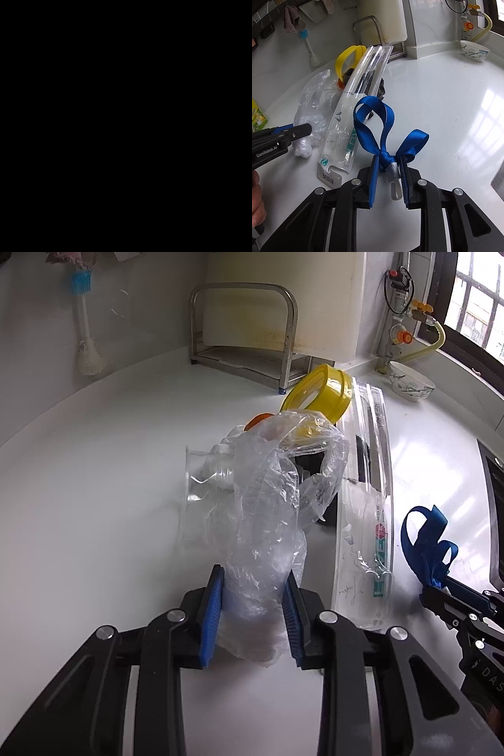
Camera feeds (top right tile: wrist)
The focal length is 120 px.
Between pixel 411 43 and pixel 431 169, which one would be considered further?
pixel 411 43

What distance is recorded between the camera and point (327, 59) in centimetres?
41.7

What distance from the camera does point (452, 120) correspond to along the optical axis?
0.493 feet

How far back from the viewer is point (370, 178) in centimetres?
8.1

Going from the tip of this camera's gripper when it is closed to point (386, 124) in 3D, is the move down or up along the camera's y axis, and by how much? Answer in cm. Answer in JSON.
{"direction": "up", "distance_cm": 4.5}

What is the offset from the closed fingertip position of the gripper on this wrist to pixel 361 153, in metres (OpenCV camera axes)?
(-0.034, -0.006, 0.029)

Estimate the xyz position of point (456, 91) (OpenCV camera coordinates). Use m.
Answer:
(0.149, -0.070, 0.187)

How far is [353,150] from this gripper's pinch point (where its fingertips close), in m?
0.049

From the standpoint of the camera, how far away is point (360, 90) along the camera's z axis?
0.168m

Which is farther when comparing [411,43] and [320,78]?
[411,43]

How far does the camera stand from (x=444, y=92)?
7.59 inches

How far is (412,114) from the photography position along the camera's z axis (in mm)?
177

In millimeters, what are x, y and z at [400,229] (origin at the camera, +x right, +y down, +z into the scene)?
(20, 104, 85)

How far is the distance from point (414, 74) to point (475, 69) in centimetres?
20.4

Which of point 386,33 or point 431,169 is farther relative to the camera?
point 386,33

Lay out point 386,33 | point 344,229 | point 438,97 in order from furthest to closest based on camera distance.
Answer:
point 386,33, point 438,97, point 344,229

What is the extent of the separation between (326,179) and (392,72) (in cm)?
27.5

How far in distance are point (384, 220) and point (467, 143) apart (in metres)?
0.138

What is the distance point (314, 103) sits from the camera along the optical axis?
0.528 feet

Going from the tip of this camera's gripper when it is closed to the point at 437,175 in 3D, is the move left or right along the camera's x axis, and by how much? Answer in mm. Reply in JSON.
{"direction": "right", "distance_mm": 53}

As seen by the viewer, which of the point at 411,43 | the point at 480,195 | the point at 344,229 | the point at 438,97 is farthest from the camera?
the point at 411,43

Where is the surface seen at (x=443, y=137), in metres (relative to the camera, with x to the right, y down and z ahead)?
(0.085, 0.014, 0.139)

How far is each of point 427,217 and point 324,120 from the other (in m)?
0.180

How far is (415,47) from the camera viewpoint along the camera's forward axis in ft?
0.960

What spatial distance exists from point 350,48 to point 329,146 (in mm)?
160

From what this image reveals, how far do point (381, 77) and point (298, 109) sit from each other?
141mm

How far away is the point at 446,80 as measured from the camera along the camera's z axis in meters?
0.217
